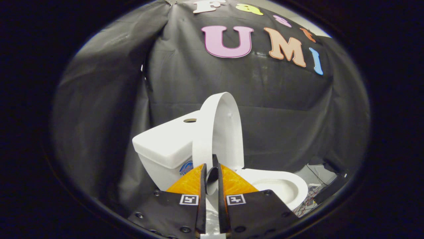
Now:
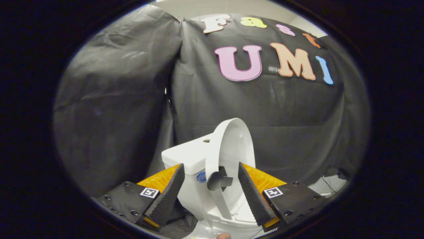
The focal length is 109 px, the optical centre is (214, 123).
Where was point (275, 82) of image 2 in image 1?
[264, 63]
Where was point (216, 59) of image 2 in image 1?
[202, 36]
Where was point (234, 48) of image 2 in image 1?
[224, 27]
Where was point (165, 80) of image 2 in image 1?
[142, 57]
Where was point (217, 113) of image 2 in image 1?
[198, 90]
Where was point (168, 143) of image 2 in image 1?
[143, 125]
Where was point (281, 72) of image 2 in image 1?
[272, 54]
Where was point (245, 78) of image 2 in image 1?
[232, 55]
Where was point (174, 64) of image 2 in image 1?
[155, 40]
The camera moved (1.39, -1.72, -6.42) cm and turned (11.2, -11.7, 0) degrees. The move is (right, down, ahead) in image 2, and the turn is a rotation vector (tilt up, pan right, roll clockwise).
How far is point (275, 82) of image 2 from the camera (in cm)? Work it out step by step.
Same point in image 1: (264, 63)
Lens distortion: too large to triangulate
Depth ≈ 55.5 cm
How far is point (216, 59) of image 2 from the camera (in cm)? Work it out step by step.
Same point in image 1: (202, 36)
Lens distortion: too large to triangulate
Depth ≈ 61.2 cm
